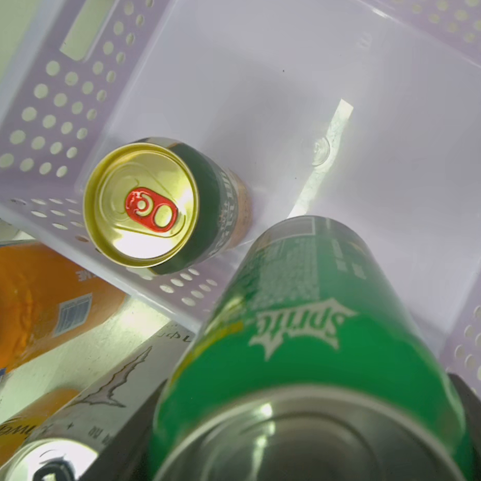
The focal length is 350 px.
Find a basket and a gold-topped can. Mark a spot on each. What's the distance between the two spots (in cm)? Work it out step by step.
Basket: pixel (416, 97), depth ≈ 27.6 cm
Gold-topped can: pixel (167, 207), depth ≈ 16.5 cm
Offset in the image plane ≈ 17.7 cm
Depth offset = 27.6 − 16.5 = 11.1 cm
Total distance = √(offset in the image plane² + depth offset²) = √(17.7² + 11.1²) = 20.9 cm
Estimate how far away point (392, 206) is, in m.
0.273
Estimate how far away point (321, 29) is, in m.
0.278
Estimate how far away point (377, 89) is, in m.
0.276
